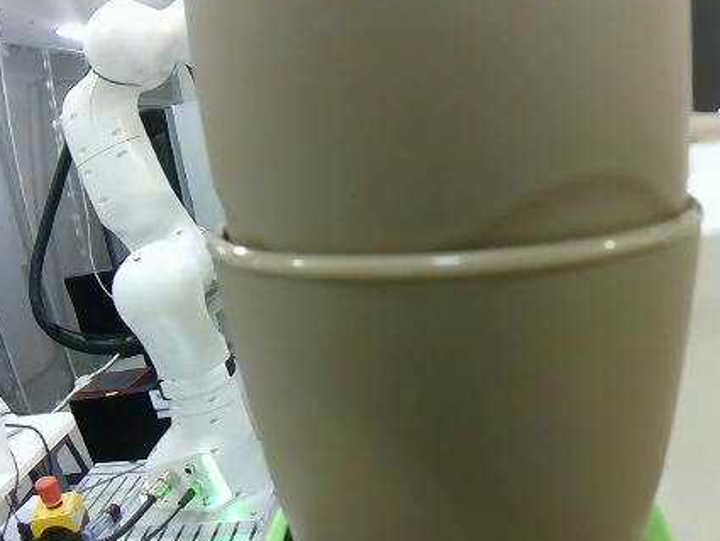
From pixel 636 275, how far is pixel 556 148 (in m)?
0.02

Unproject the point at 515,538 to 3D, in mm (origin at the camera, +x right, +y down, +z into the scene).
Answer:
(21, 38, 78)

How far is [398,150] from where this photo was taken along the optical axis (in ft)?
0.21

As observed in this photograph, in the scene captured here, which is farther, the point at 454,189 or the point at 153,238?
the point at 153,238

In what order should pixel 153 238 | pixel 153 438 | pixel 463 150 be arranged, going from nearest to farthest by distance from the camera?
pixel 463 150 → pixel 153 238 → pixel 153 438

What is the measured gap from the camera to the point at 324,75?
6.4cm

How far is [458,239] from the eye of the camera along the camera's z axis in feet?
0.21

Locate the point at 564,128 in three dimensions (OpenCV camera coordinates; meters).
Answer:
(0.022, -0.016, 0.062)

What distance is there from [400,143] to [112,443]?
8.490 ft

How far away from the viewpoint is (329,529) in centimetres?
8.7

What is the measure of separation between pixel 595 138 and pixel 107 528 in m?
0.95

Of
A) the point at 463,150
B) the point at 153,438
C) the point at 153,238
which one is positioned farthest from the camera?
the point at 153,438

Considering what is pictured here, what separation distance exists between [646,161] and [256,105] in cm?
4.7

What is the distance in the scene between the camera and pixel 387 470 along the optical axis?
0.08m

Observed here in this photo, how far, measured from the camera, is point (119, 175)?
0.78 metres

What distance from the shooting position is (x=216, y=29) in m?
0.07

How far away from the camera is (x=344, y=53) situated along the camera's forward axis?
6.2 centimetres

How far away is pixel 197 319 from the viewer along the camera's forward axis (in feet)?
2.64

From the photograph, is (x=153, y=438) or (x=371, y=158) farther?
(x=153, y=438)

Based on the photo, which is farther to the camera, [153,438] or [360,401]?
[153,438]

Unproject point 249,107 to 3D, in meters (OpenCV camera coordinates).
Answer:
(-0.013, -0.020, 0.071)

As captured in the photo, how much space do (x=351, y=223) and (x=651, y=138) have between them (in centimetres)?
3.8

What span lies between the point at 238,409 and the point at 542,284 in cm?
85.4
